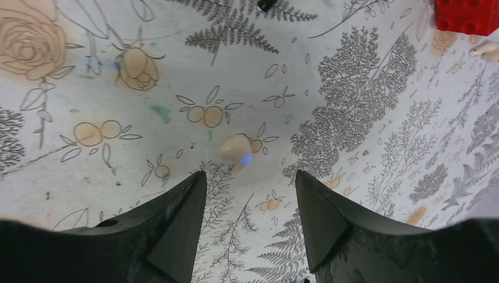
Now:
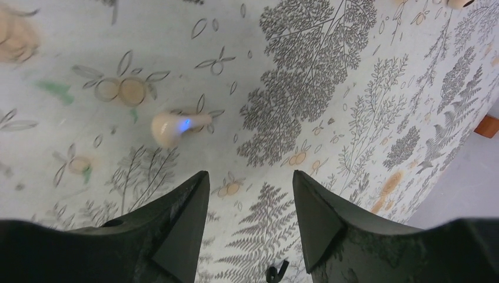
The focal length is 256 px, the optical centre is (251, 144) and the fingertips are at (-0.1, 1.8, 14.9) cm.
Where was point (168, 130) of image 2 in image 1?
[232, 149]
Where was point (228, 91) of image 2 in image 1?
[284, 121]
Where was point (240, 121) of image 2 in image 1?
[290, 146]
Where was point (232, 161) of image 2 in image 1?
[277, 180]
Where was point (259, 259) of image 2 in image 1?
[283, 274]
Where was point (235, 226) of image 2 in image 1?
[268, 239]
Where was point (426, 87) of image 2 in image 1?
[458, 128]
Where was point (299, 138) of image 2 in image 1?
[336, 166]
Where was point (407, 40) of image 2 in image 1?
[442, 86]
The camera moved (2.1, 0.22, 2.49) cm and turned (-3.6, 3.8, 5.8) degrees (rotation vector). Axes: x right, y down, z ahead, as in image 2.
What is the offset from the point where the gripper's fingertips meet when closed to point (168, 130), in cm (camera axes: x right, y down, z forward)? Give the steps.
Same point in image 1: (232, 149)
Lens distortion: small
Without the rotation = (232, 149) rotated by (3.6, -3.8, -5.8) degrees = (215, 136)
Disparity in x = 215 - 168 = 47 px
Pixels from centre = 215 - 251 = -36 px
Depth = (focal length · move right - pixels from centre · move ahead) / disparity = (256 · 2.1 - (-36) · 2.49) / 47 = (537.6 - (-89.64)) / 47 = 627.24 / 47 = 13.3 cm
Right of the camera = (x - centre x) · depth / focal length = (168 - 251) · 13.3 / 256 = -4.3 cm
Down from the camera = (y - centre y) · depth / focal length = (130 - 144) · 13.3 / 256 = -0.7 cm
Offset = (right, down, depth) - fingertips = (-4.3, -0.7, 13.3) - (-0.1, 1.8, 14.9) = (-4.2, -2.5, -1.6) cm
If I closed now, would that point be between the fingertips? no
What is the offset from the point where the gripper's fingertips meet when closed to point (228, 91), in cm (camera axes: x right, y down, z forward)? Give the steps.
Same point in image 1: (284, 121)
Lens distortion: small
Without the rotation = (284, 121) rotated by (3.6, -3.8, -5.8) degrees = (264, 103)
Disparity in x = 264 - 228 = 36 px
Pixels from centre = 264 - 251 = 13 px
Depth = (focal length · move right - pixels from centre · move ahead) / disparity = (256 · 2.1 - 13 · 2.49) / 36 = (537.6 - 32.37) / 36 = 505.23 / 36 = 14.0 cm
Right of the camera = (x - centre x) · depth / focal length = (228 - 251) · 14.0 / 256 = -1.3 cm
Down from the camera = (y - centre y) · depth / focal length = (91 - 144) · 14.0 / 256 = -2.9 cm
Offset = (right, down, depth) - fingertips = (-1.3, -2.9, 14.0) - (-0.1, 1.8, 14.9) = (-1.2, -4.7, -0.9) cm
If I closed now, would that point be between the fingertips? no
